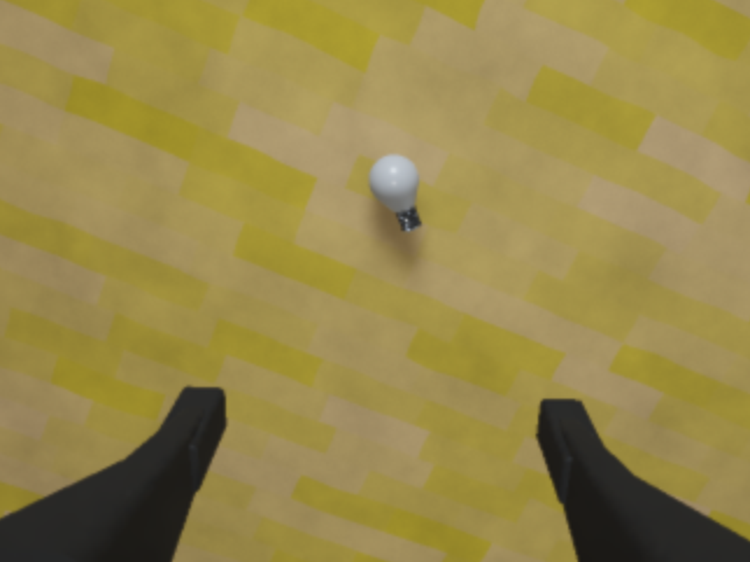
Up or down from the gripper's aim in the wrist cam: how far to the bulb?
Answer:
Looks like 0.008 m up.
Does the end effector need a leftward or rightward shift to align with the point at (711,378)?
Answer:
Pretty sure it's right.
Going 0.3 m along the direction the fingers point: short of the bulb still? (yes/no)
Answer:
no
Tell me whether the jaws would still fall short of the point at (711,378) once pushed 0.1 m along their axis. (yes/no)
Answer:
yes
